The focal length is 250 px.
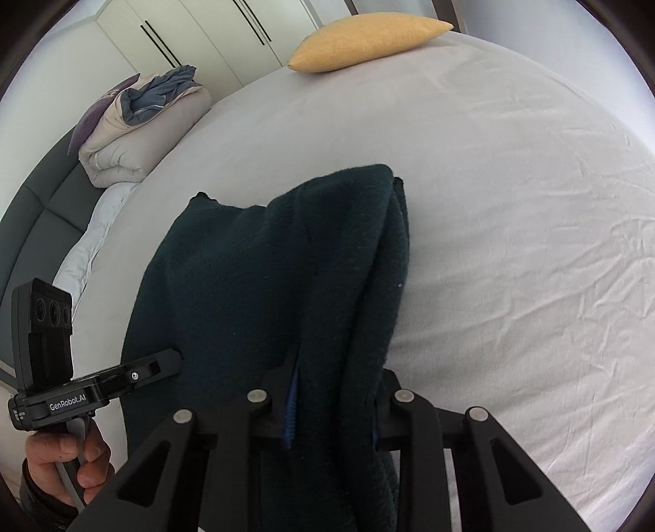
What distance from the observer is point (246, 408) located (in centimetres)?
7.2

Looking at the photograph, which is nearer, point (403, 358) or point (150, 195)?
point (403, 358)

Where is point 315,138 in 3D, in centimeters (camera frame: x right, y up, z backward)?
(-1.5, 20.4, -31.3)

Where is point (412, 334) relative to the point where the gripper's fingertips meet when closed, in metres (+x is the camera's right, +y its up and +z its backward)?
(0.051, 0.006, -0.016)

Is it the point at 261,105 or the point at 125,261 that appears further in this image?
the point at 261,105

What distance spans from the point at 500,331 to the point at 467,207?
99 millimetres

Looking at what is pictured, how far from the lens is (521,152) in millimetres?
169

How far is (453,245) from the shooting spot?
160 mm

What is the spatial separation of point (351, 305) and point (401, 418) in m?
0.064

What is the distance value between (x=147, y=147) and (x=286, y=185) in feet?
3.242

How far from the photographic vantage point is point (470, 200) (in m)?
0.171

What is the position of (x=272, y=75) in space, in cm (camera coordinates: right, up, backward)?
(-24.6, 96.3, -85.3)

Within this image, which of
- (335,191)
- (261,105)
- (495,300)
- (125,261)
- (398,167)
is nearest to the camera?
(495,300)

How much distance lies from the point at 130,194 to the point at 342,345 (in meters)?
1.194

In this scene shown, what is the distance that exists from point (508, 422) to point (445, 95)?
393 mm

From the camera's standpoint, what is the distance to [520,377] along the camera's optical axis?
10.5 cm

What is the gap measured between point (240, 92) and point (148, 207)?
79.8 cm

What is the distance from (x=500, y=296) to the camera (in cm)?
13.1

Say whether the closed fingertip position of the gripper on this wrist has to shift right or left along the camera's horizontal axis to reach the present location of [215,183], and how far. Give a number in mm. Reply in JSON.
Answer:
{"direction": "left", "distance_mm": 190}

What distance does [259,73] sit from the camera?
4.906 ft

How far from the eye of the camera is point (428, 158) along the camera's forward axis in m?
0.211

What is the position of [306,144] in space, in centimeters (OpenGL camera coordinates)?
(-2.8, 19.5, -31.5)

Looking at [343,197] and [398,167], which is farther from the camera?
[398,167]

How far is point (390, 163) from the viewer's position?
22.7cm

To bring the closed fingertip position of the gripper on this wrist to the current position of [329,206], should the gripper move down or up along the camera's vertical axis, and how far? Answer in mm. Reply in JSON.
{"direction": "up", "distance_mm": 87}

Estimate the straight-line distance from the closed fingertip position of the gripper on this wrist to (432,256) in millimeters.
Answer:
98

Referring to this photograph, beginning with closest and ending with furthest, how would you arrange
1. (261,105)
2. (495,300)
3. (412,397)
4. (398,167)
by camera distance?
(412,397) < (495,300) < (398,167) < (261,105)
